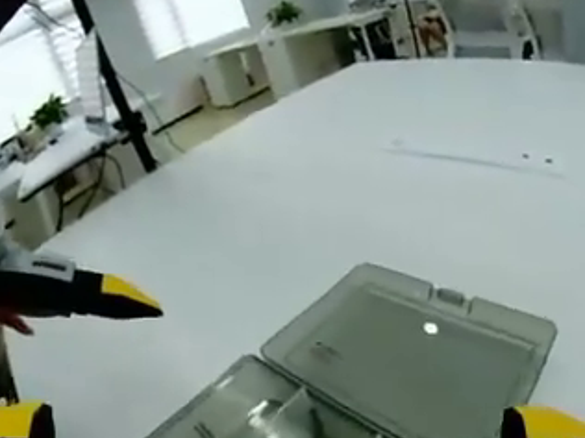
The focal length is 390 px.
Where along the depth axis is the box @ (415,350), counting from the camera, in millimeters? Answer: ~230 millimeters
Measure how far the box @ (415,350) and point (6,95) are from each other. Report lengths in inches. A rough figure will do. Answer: ~192 inches
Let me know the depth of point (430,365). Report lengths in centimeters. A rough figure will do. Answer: ~22 centimeters
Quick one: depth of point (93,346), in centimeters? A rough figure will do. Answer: ~36 centimeters
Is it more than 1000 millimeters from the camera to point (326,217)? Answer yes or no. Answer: No
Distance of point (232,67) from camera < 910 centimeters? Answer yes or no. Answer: Yes
